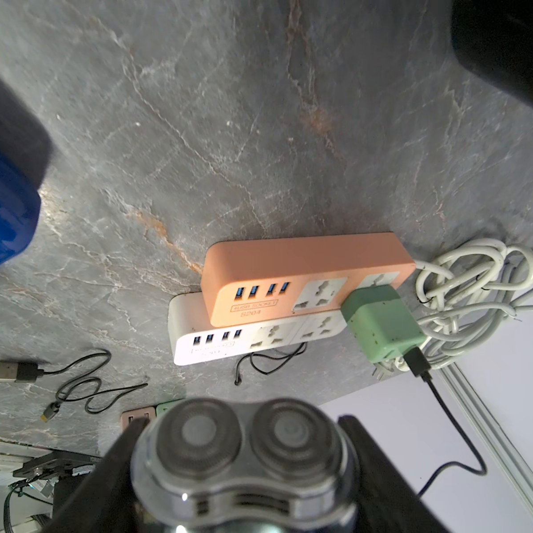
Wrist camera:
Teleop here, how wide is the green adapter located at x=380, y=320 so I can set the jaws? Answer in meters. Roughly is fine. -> Just about 0.04 meters.
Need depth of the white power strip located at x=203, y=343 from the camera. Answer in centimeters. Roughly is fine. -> 22 centimeters or so.
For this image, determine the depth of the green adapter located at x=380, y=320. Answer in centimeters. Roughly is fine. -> Estimated at 21 centimeters.
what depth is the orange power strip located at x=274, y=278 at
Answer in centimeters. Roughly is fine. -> 18 centimeters, roughly.
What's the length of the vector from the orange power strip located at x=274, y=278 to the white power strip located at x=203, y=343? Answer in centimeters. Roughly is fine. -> About 8 centimeters, straight-line.
